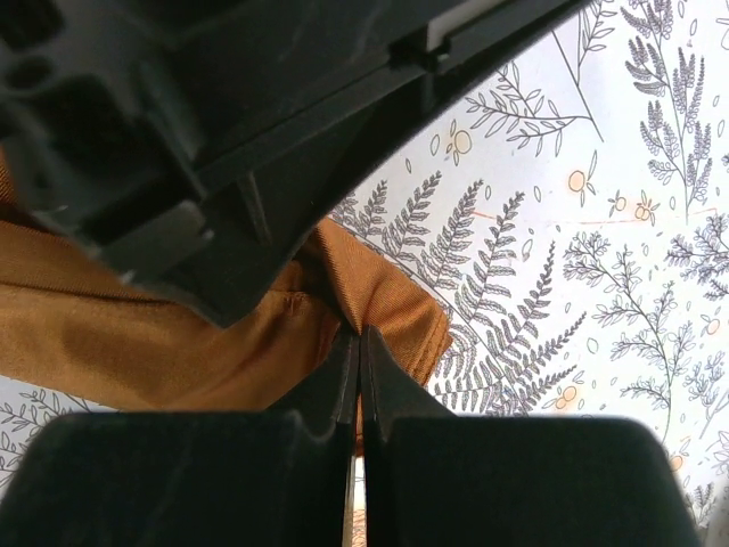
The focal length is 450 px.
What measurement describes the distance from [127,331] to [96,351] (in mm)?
11

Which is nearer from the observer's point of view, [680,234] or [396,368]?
[396,368]

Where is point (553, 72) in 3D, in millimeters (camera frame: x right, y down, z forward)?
(69, -75, 162)

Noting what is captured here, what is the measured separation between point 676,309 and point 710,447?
120 mm

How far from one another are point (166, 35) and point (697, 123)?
0.744ft

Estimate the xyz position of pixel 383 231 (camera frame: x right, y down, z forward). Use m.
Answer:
(0.007, -0.017, 0.162)

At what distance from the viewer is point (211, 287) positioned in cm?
11.2

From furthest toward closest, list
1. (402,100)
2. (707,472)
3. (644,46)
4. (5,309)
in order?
(707,472), (644,46), (5,309), (402,100)

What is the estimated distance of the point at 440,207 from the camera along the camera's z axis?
0.545 feet

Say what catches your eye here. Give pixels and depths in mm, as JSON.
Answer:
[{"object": "napkin", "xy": [393, 291], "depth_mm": 158}]

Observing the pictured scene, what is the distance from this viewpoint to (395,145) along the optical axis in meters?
0.09

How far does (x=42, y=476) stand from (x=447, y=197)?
151 mm

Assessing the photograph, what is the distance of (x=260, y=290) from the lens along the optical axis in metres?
0.12

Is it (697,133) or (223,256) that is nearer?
(223,256)

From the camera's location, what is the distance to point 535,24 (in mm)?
79

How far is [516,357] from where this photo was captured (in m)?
0.20

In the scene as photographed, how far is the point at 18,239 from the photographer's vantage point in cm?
12.5

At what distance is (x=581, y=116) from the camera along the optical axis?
17.2cm
